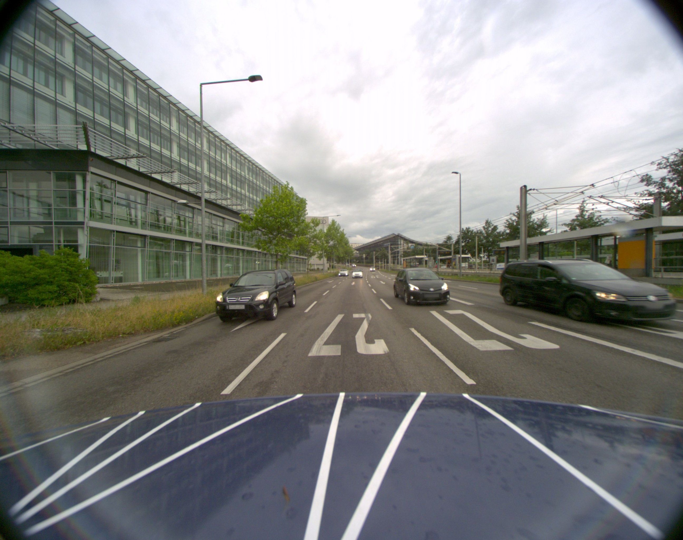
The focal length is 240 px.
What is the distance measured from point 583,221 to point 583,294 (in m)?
44.0

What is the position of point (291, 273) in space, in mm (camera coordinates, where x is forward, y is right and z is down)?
(48356, -10408, 214)

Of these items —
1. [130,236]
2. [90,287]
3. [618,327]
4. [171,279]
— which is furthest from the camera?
[171,279]

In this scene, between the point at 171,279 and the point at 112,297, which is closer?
the point at 112,297

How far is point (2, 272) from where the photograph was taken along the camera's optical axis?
10.1m

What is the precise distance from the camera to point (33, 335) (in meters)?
5.84

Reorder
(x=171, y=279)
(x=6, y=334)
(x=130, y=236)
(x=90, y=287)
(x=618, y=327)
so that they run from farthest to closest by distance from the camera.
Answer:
(x=171, y=279) → (x=130, y=236) → (x=90, y=287) → (x=618, y=327) → (x=6, y=334)

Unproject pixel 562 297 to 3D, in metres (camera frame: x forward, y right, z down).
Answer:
(6.68, 6.11, 0.68)

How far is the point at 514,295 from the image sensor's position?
28.2 ft

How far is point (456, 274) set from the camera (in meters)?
29.8

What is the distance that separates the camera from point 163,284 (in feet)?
65.9

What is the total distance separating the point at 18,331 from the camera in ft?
19.2

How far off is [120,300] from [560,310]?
63.1ft

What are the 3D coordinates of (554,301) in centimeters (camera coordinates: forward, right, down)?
(689, 606, 84)

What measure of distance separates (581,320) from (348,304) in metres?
7.87

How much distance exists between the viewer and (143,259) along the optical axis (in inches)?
785

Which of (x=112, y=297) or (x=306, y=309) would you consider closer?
(x=306, y=309)

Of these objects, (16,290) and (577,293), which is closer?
(577,293)

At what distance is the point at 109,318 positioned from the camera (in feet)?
21.1

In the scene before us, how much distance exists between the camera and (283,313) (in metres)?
9.63

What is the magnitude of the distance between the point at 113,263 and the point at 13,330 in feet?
47.7

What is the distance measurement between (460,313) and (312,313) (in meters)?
5.38

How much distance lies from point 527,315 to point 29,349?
12.5 metres
